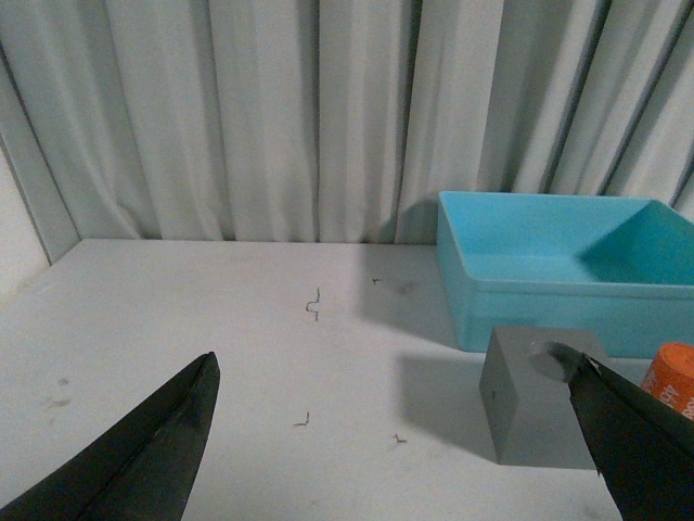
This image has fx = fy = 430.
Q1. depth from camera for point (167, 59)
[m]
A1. 0.526

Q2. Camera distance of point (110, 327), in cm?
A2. 51.5

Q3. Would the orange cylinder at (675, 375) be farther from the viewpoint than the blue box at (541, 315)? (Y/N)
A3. N.

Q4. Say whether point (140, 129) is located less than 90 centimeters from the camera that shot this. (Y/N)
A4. Y.

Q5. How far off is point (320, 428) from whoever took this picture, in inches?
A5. 15.6

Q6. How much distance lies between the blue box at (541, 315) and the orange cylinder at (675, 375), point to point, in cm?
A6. 12.0

